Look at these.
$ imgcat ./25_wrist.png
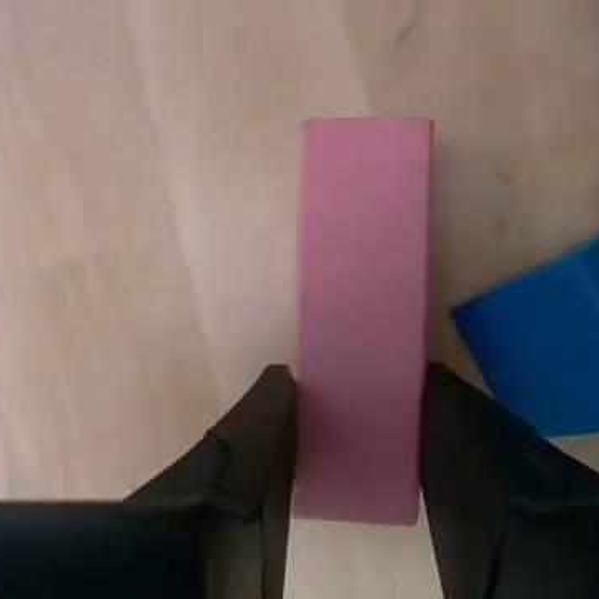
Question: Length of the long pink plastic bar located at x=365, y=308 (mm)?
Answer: 68 mm

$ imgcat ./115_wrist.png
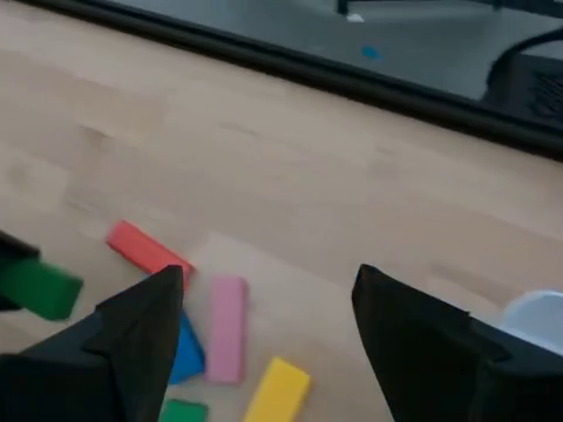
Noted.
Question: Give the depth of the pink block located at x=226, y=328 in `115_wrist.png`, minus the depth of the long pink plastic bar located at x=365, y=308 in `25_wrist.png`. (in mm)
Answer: 189 mm

